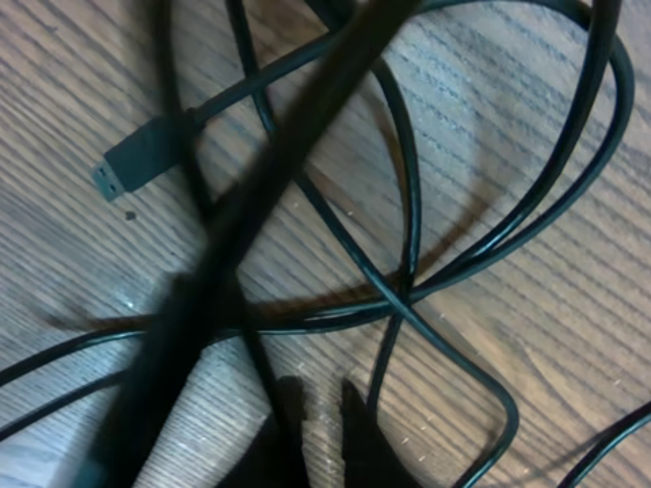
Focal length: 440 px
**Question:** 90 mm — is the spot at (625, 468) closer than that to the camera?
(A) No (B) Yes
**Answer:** A

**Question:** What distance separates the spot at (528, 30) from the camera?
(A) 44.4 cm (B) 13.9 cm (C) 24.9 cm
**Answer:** B

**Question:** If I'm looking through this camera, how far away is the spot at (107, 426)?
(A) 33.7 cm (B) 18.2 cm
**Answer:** B

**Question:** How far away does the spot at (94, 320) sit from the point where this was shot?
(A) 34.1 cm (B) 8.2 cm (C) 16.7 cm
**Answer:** C

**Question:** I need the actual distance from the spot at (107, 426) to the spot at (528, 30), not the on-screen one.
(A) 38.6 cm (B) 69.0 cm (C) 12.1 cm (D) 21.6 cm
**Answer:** D

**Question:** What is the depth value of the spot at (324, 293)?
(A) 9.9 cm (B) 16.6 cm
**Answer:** B

